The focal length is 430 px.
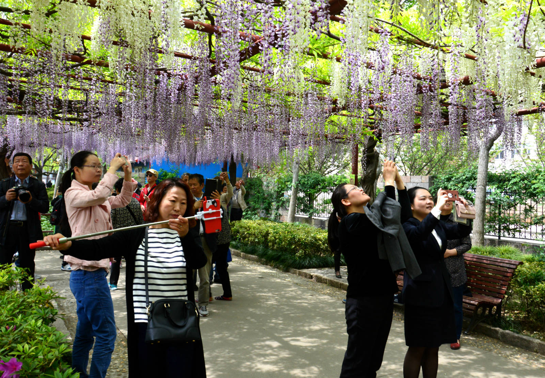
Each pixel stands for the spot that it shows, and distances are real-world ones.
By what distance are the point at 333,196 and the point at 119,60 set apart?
14.0 feet

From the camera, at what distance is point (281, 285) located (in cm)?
694

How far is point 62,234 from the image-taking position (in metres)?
2.81

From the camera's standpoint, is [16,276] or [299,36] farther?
[299,36]

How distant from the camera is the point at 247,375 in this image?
11.1ft

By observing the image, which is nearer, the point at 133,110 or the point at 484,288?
the point at 484,288

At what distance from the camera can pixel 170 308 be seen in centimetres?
209

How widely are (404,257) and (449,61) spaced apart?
17.3ft

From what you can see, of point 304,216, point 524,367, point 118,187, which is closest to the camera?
point 524,367

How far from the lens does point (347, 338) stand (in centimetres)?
432

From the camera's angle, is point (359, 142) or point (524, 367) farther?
point (359, 142)

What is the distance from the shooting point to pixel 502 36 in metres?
5.26

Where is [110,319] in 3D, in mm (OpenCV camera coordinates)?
(-1017, 822, 2695)

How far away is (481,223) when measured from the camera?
9141mm

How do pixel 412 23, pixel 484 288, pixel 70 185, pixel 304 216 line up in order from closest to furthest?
pixel 70 185, pixel 484 288, pixel 412 23, pixel 304 216

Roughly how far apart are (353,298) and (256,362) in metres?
1.46

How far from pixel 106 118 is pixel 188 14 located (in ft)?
18.0

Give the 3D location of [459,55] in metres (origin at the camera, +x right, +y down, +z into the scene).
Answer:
(2.75, -1.95, 6.31)

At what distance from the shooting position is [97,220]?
2824 mm

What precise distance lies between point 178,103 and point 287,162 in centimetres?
760

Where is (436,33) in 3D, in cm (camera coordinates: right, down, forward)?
(184, -175, 482)

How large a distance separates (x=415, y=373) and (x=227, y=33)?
408 cm

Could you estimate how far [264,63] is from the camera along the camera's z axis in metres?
5.57
